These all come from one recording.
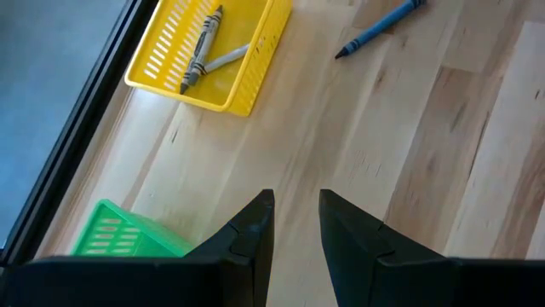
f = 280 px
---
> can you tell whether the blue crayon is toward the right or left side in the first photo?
Right
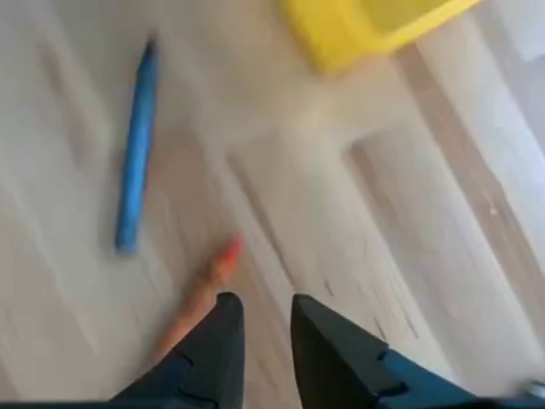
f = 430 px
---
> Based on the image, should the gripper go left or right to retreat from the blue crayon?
Right
